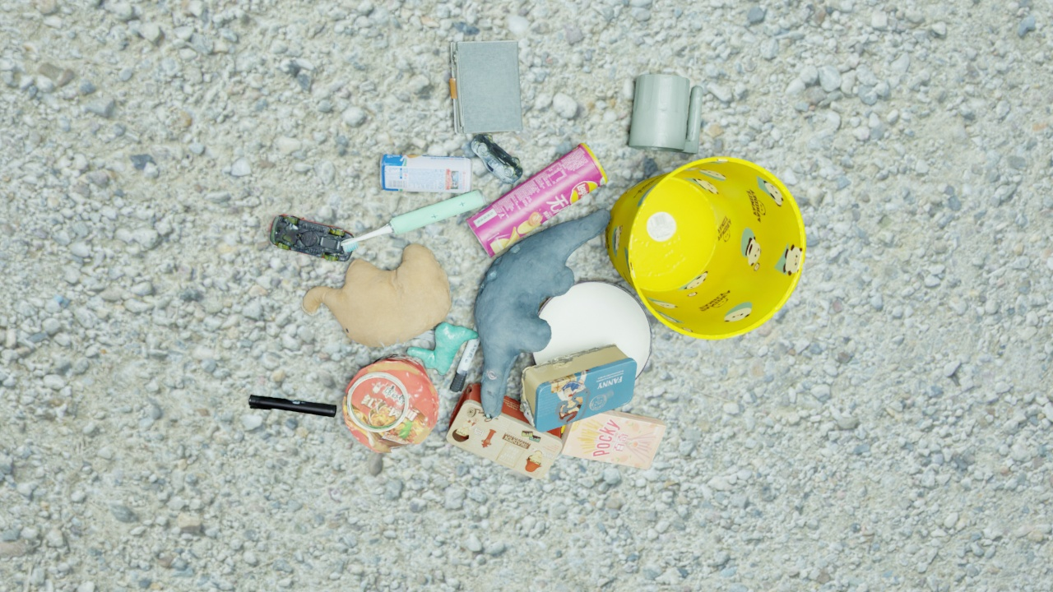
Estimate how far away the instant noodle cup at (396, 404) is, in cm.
113.3
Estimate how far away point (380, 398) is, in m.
1.062
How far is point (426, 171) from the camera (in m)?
1.084
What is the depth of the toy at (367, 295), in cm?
112.5
